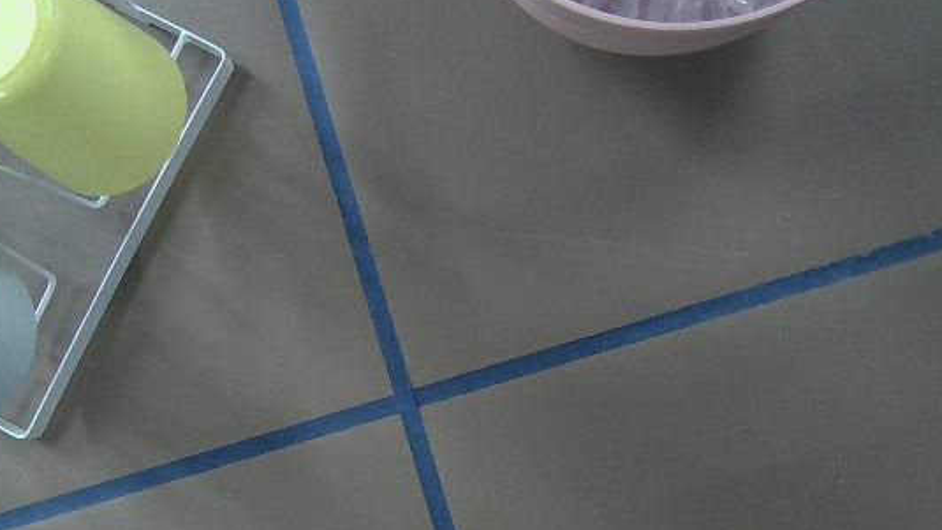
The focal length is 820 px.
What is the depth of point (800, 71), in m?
0.401
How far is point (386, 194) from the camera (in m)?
0.418
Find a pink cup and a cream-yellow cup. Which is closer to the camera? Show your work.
Pink cup: at (617, 34), depth ≈ 33.7 cm
Cream-yellow cup: at (22, 51), depth ≈ 27.6 cm
Compare the depths: 27.6 < 33.7
Answer: cream-yellow cup
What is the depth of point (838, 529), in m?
0.387
